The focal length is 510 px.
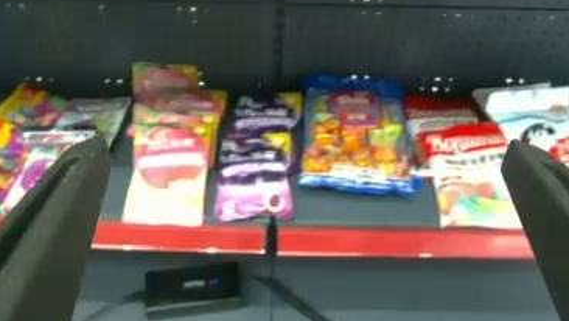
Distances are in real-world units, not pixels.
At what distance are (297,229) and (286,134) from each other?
0.163 meters

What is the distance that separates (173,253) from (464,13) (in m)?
0.717

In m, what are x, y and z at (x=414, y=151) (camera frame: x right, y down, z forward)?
(0.195, -0.011, 0.778)

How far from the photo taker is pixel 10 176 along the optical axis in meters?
0.728

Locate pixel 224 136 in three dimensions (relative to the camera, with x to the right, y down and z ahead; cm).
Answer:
(-9.4, -3.6, 79.8)

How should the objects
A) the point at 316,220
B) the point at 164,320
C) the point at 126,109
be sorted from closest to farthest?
the point at 316,220
the point at 126,109
the point at 164,320

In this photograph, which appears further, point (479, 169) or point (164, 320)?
point (164, 320)

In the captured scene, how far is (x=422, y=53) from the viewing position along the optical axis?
83.2 centimetres

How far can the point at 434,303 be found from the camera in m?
1.056

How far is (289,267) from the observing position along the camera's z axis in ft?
3.575

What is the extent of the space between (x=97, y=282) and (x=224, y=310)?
0.273 metres

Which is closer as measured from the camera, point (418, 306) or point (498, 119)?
point (498, 119)

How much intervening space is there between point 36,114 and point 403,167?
0.581 metres

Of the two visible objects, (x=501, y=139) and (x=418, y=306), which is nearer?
(x=501, y=139)

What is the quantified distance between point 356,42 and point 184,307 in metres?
0.590

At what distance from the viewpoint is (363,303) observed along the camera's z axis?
1.045 meters

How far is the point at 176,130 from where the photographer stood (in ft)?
2.477

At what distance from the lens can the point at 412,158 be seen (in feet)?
2.534

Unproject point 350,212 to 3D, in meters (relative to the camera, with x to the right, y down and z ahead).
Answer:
(0.090, 0.073, 0.706)

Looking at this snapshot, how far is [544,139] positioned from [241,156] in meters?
0.444

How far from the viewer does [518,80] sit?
874 millimetres

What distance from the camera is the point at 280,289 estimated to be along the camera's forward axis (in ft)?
3.432

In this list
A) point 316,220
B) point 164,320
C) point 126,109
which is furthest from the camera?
point 164,320
